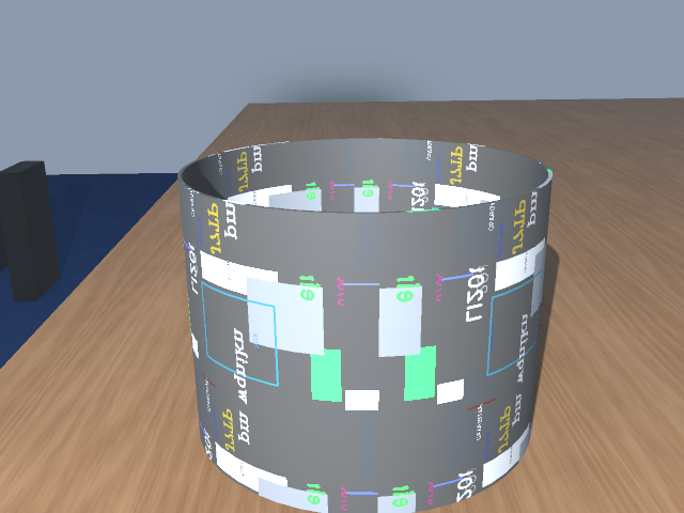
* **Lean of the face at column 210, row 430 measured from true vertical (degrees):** 0
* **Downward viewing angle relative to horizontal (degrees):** 18
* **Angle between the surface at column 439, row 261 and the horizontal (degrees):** 90
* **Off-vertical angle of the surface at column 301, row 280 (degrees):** 0
